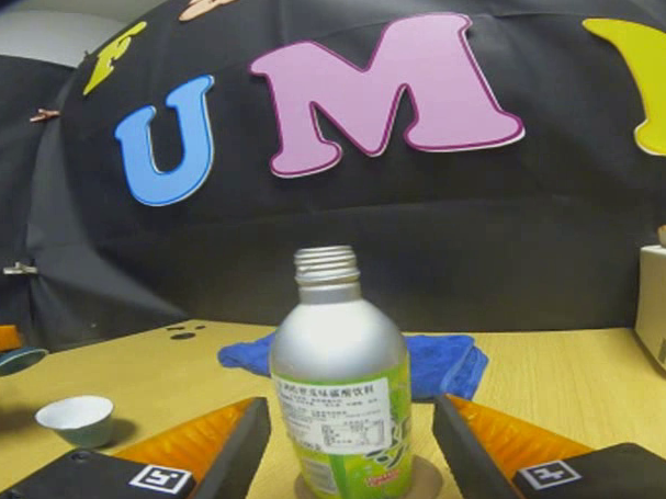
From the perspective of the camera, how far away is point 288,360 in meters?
0.146

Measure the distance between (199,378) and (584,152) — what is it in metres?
0.655

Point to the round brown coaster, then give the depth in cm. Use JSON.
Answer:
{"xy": [415, 494], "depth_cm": 15.8}

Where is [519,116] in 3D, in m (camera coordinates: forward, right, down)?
(0.360, 0.247, -0.219)

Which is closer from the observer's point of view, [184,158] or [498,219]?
[498,219]

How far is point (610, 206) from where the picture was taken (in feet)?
1.113

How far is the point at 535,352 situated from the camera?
0.351 metres

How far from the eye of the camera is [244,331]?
23.68 inches

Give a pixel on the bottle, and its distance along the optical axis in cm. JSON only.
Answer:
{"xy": [340, 388], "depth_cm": 13.6}

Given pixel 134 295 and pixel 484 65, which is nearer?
pixel 484 65

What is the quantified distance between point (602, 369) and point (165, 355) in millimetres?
668

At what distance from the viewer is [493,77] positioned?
354 millimetres

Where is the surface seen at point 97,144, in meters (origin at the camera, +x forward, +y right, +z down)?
(0.563, -0.543, -0.306)

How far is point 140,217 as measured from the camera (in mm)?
654

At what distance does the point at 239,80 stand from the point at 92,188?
0.429m

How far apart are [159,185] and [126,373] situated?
1.342 feet

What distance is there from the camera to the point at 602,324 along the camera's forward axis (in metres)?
0.382

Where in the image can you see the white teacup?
(77, 418)

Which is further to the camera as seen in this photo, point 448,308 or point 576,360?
point 448,308

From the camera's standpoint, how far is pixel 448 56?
364 mm
